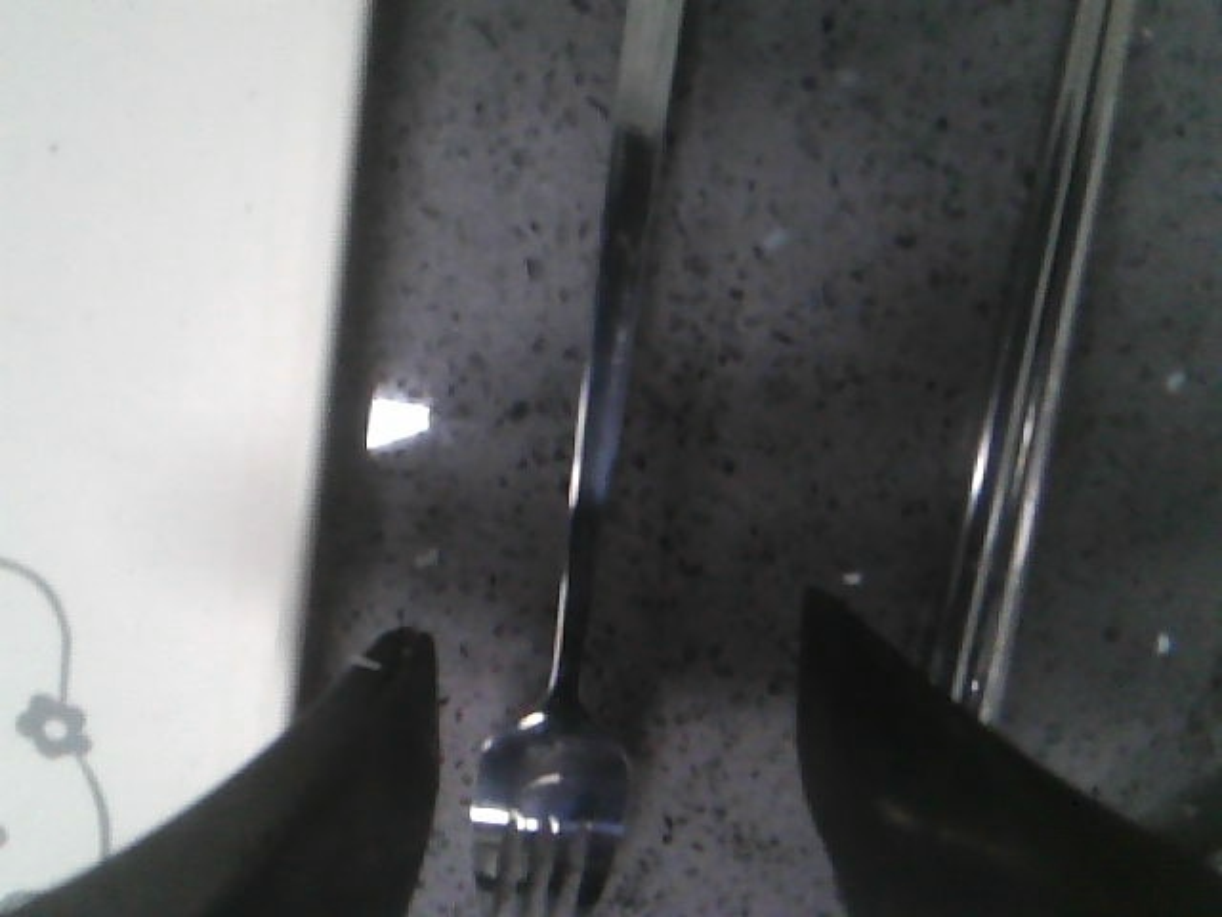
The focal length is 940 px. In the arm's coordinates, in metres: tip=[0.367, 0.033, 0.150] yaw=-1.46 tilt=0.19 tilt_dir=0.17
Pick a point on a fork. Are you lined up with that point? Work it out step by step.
Fork: pixel (548, 801)
Spot straight below the gripper: (628, 592)
Offset right in the image: about -0.014 m
Offset up in the image: about -0.036 m
Image right, in the arm's axes = (cos(yaw), sin(yaw)) = (cos(-1.46), sin(-1.46)) = (0.111, -0.994)
Image up, in the arm's axes = (-sin(yaw), cos(yaw)) = (0.994, 0.111)
Move = offset right * image right + offset up * image up = -0.014 * (0.111, -0.994) + (-0.036) * (0.994, 0.111) = (-0.037, 0.010) m
Goal = tip + move = (0.367, 0.033) + (-0.037, 0.010) = (0.330, 0.043) m
Length of the move = sqrt((-0.037)^2 + 0.010^2) = 0.038 m
Lined up (within 0.02 m)? 0.038 >= 0.02, so no
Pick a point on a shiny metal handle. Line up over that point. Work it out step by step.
Shiny metal handle: pixel (608, 383)
Spot straight below the gripper: (628, 592)
Offset right in the image: about -0.002 m
Offset up in the image: about 0.034 m
Image right, in the arm's axes = (cos(yaw), sin(yaw)) = (cos(-1.46), sin(-1.46)) = (0.111, -0.994)
Image up, in the arm's axes = (-sin(yaw), cos(yaw)) = (0.994, 0.111)
Move = offset right * image right + offset up * image up = -0.002 * (0.111, -0.994) + 0.034 * (0.994, 0.111) = (0.034, 0.006) m
Goal = tip + move = (0.367, 0.033) + (0.034, 0.006) = (0.401, 0.039) m
Length of the move = sqrt(0.034^2 + 0.006^2) = 0.035 m
Already lined up (within 0.02 m)? 0.035 >= 0.02, so no
